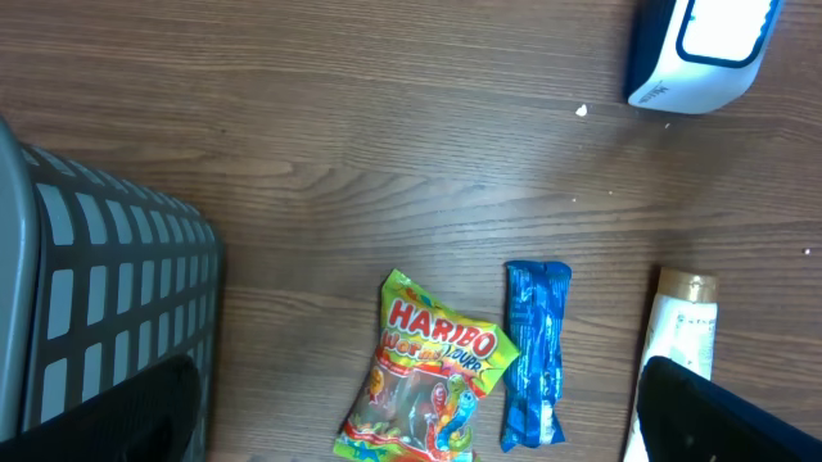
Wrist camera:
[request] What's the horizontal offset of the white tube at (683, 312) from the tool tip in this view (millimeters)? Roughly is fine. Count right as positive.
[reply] 248
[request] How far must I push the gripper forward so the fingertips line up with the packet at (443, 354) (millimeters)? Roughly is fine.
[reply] 218
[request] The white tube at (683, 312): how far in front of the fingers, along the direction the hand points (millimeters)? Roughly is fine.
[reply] 237
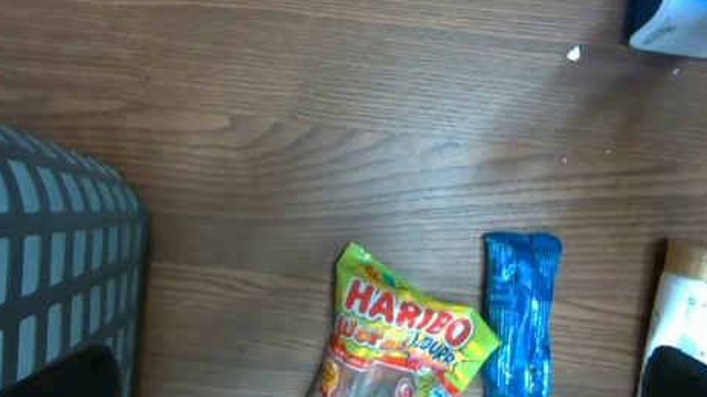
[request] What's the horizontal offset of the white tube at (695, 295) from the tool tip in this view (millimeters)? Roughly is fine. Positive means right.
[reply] 248
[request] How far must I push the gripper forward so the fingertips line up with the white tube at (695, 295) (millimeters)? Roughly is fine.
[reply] 237
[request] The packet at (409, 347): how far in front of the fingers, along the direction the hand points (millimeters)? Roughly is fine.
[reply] 216
